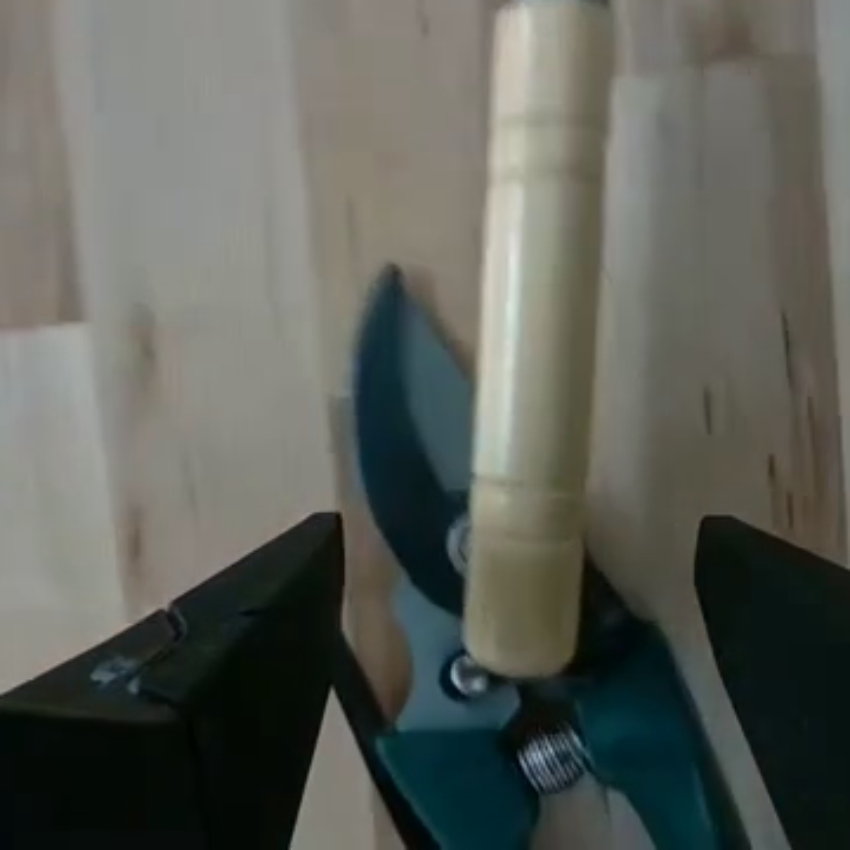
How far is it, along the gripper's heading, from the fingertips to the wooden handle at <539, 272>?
approximately 0.5cm
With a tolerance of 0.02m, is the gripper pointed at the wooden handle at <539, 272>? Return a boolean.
false
